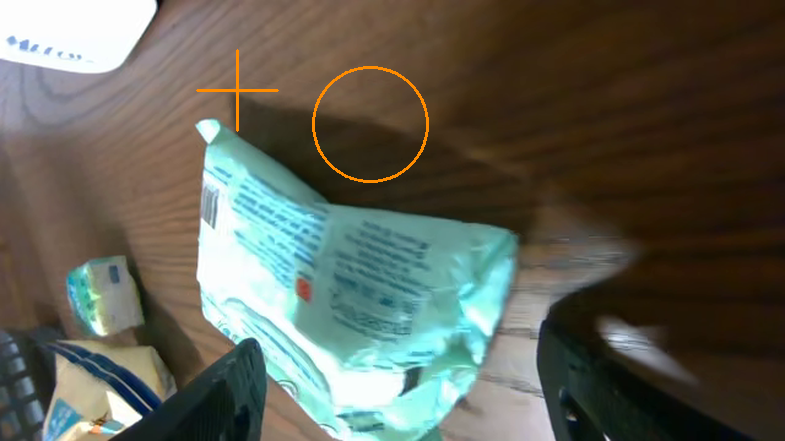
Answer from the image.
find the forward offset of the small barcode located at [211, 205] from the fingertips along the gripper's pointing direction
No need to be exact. 0.06 meters
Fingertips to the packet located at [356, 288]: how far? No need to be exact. 0.02 meters
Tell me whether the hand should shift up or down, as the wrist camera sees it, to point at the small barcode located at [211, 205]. Up
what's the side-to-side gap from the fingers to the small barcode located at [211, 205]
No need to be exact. 0.06 meters left
